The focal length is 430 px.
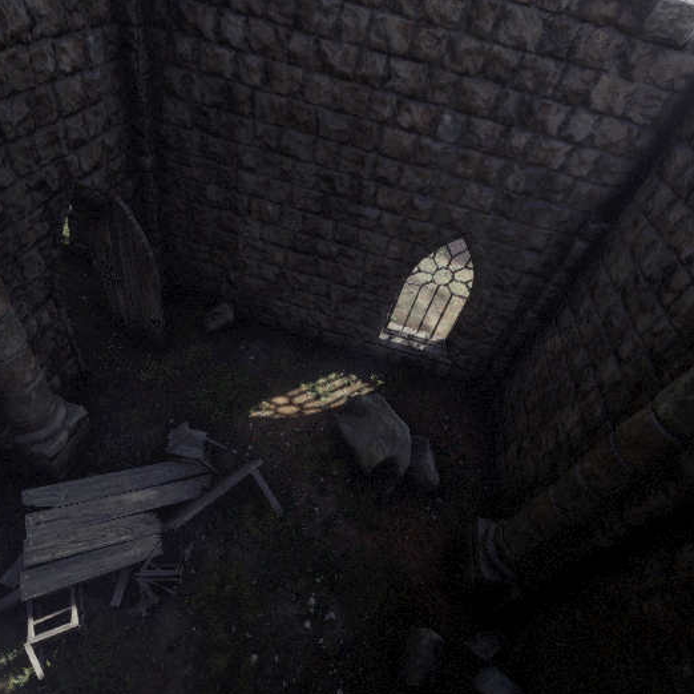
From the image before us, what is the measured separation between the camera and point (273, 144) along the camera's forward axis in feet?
25.7

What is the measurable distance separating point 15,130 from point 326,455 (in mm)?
7038

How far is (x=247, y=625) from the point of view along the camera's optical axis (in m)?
6.06

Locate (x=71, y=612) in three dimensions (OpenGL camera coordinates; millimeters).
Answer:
(-4014, -3859, -5826)

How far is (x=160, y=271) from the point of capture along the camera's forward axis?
9850mm

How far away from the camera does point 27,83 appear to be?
530 cm

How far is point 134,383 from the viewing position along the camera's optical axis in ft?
28.4

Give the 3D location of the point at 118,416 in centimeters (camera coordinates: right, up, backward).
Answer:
(-450, -139, -806)

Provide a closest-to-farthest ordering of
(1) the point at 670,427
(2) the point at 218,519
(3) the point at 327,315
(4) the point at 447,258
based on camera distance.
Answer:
(1) the point at 670,427
(2) the point at 218,519
(3) the point at 327,315
(4) the point at 447,258

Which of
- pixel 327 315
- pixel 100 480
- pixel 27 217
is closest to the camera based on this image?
pixel 27 217

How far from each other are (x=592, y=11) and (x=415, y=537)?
338 inches

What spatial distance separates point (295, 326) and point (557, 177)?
6.21 metres

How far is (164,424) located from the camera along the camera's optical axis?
8159 mm

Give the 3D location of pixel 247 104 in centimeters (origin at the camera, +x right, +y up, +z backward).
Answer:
(-175, 420, -745)

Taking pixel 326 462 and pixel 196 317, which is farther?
pixel 196 317

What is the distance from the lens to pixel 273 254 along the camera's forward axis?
9.36m

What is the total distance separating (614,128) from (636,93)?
0.48 metres

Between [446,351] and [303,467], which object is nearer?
[303,467]

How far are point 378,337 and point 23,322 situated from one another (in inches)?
279

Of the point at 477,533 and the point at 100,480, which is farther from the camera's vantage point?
the point at 477,533

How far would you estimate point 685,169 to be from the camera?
6383mm

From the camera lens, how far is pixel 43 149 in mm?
5815

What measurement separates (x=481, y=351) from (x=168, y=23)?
8747 millimetres
